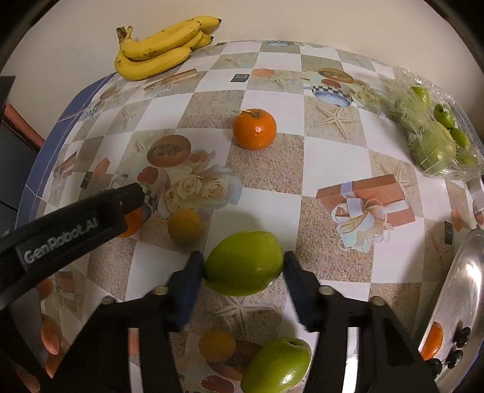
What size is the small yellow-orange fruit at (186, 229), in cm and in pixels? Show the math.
Physical span ≈ 2.6 cm
Edges: (177, 210), (193, 244)
Span in the image = √((193 - 177)² + (244 - 210)²) = 38 px
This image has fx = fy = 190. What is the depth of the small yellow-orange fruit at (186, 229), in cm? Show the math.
Distance from the camera = focal length · physical span / span in the image = 190 · 2.6 / 38 = 13.0 cm
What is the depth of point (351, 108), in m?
0.159
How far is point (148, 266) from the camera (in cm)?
13.6
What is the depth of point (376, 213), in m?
0.124
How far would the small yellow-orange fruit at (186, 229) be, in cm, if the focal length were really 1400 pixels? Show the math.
Distance from the camera = focal length · physical span / span in the image = 1400 · 2.6 / 38 = 95.8 cm
